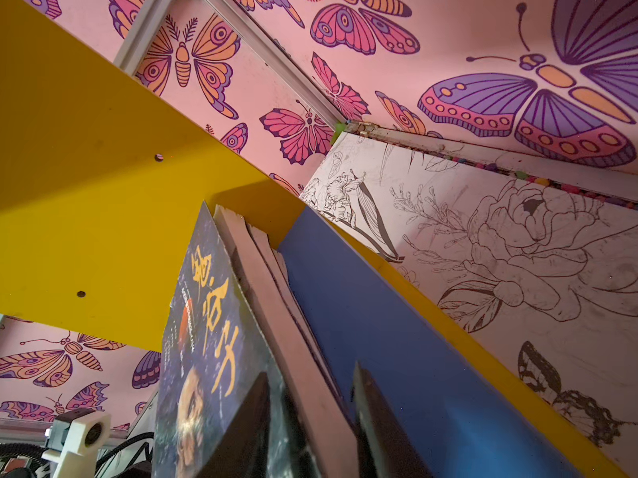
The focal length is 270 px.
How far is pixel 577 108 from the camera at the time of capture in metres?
0.214

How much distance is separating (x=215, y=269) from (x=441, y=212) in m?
0.266

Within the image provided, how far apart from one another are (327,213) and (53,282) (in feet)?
1.247

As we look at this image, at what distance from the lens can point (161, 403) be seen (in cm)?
19.7

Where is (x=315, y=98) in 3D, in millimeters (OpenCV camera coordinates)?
(-9, -288, 584)

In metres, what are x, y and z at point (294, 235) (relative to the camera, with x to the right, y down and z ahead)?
(-0.024, -0.004, 0.258)

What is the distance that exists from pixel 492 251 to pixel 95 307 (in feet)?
1.197

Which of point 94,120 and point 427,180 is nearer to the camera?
point 94,120

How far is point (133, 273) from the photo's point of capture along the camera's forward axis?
0.230 m

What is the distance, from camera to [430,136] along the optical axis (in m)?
0.419

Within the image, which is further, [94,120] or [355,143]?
[355,143]

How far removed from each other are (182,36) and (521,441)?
0.651 metres

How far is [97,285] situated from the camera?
0.728 feet

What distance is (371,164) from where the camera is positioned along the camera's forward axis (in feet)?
1.521

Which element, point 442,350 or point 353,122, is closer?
point 442,350

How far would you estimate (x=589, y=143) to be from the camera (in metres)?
0.232

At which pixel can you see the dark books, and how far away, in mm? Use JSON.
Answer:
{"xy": [216, 331], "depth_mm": 142}

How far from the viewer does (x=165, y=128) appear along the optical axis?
0.196 meters
